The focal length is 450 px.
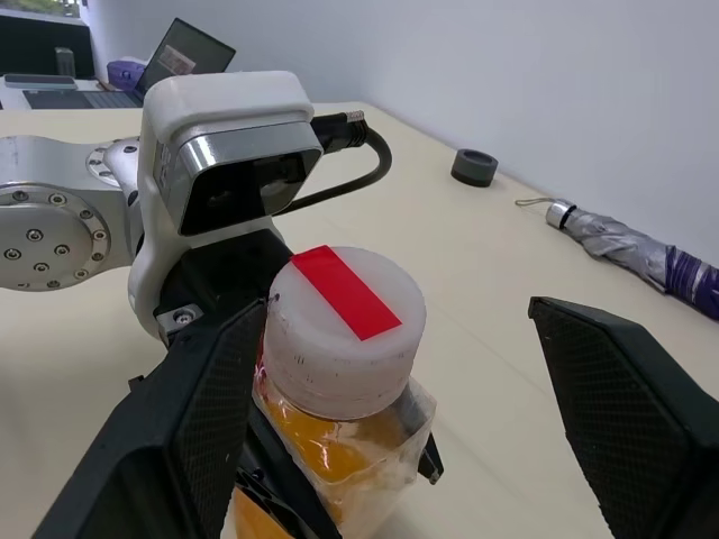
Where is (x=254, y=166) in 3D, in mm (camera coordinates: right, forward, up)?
(-26, 118, 28)

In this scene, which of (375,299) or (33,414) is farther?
(33,414)

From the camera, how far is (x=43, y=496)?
20.3 centimetres

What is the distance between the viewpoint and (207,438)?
0.222 ft

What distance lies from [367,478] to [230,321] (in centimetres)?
5.3

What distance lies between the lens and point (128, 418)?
0.061 m

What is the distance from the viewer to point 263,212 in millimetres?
149

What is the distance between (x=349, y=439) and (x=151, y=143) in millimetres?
94

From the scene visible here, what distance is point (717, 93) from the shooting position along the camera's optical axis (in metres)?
0.470

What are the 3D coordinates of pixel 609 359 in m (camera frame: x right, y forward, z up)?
(0.043, 0.074, -0.015)

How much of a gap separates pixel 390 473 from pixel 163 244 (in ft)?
0.324

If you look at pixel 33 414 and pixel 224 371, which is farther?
pixel 33 414

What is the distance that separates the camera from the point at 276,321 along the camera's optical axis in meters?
0.107

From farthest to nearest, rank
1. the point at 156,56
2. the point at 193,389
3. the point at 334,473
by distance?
the point at 156,56 → the point at 334,473 → the point at 193,389

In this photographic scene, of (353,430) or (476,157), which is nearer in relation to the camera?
(353,430)

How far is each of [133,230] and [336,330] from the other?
4.90 inches

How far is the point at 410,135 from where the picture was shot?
0.748 metres

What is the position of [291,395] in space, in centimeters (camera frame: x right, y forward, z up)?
(-1.5, 10.9, -3.1)

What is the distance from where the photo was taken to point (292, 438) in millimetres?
110

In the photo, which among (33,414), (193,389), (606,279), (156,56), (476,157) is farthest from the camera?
(156,56)

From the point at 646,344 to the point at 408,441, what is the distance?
5.8 centimetres

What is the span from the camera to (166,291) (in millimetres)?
156

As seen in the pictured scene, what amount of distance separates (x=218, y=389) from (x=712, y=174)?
60.6 centimetres
